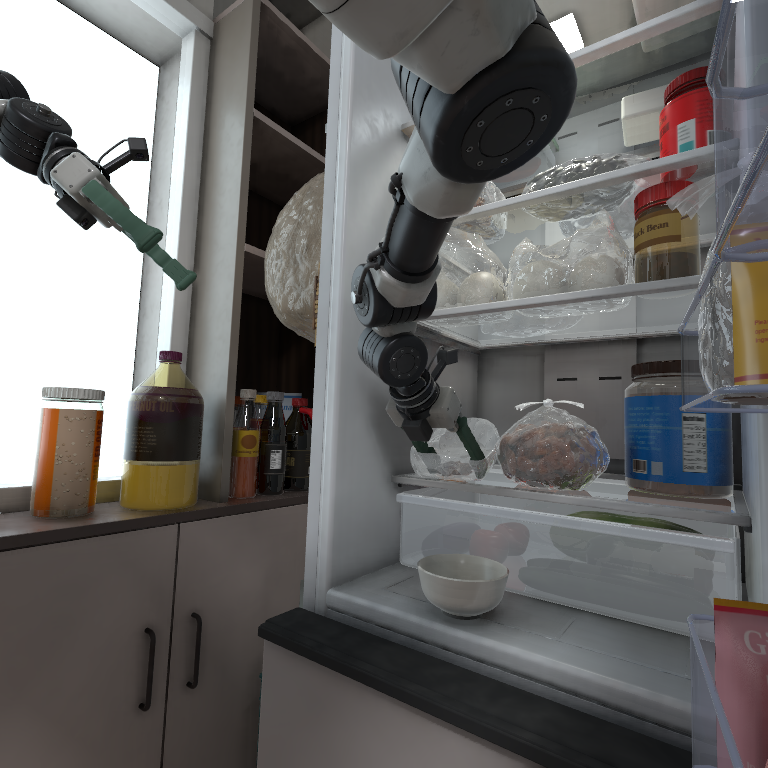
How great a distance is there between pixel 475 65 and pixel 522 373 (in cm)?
80.1

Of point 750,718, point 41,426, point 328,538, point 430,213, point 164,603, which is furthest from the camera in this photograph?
point 164,603

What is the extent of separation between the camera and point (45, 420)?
0.880 meters

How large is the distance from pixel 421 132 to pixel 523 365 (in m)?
0.752

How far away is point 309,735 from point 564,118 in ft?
2.236

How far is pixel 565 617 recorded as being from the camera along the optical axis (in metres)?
0.585

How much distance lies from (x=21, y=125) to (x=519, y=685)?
2.934 ft

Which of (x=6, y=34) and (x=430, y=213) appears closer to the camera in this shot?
(x=430, y=213)

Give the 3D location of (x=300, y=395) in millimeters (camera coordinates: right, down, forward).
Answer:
(-269, 37, 1504)

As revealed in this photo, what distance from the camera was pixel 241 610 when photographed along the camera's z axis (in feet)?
3.580

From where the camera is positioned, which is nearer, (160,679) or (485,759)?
(485,759)

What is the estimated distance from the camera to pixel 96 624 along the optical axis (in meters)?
0.841

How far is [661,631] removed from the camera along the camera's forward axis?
0.554m

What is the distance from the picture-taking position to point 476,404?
3.478ft

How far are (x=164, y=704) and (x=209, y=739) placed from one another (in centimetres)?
16.4

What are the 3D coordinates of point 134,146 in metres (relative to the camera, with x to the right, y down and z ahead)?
(-0.348, -0.332, 0.651)

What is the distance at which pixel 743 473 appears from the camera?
72.3 cm

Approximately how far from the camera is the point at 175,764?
95.4cm

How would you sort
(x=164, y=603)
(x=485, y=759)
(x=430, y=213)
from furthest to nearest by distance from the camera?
(x=164, y=603) > (x=485, y=759) > (x=430, y=213)

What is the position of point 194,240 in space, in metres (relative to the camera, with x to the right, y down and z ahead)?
(-0.507, -0.384, 1.247)

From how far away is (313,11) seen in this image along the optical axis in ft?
5.616

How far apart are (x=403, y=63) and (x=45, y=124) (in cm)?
59.3

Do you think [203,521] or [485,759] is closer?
[485,759]
